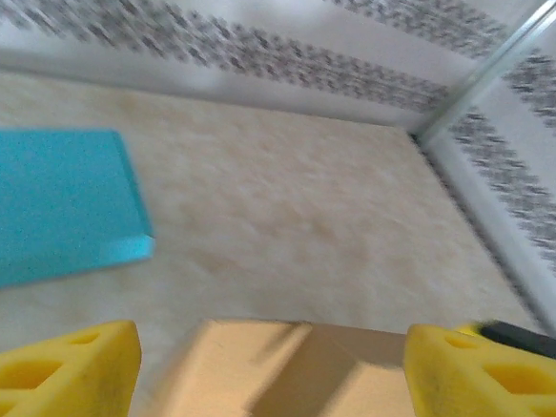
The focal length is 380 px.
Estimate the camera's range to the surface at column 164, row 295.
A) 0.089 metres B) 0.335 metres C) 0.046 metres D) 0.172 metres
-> B)
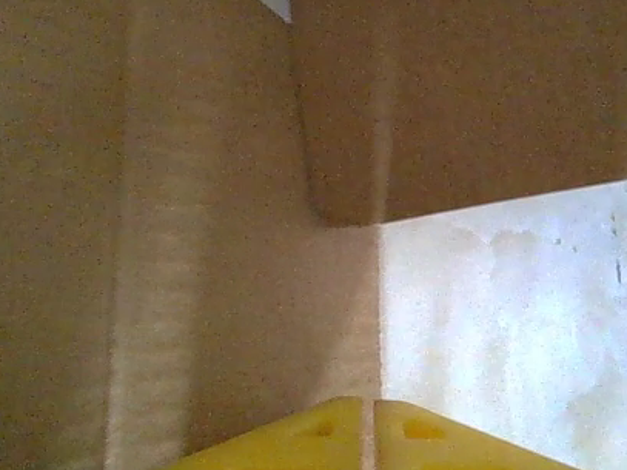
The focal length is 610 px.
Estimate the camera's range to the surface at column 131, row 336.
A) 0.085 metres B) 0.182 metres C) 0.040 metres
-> A)
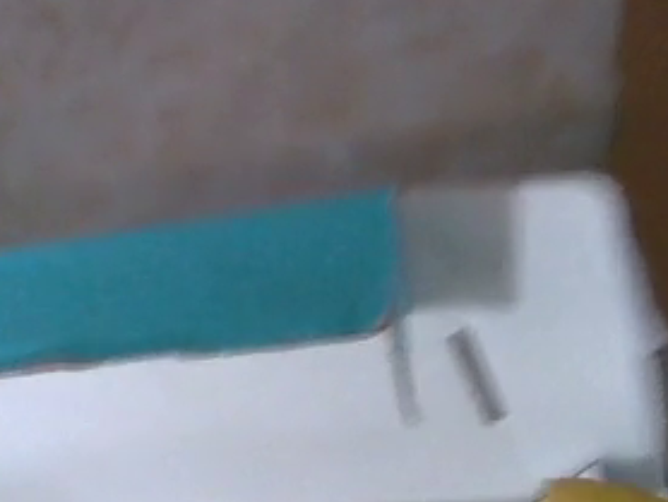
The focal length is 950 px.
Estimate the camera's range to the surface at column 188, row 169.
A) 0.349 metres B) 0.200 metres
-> A)
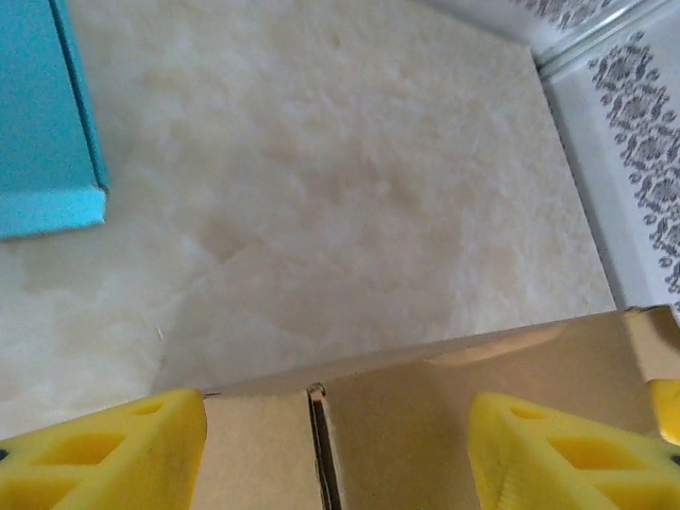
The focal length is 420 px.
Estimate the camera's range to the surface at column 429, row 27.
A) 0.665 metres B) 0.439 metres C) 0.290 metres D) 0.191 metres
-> B)
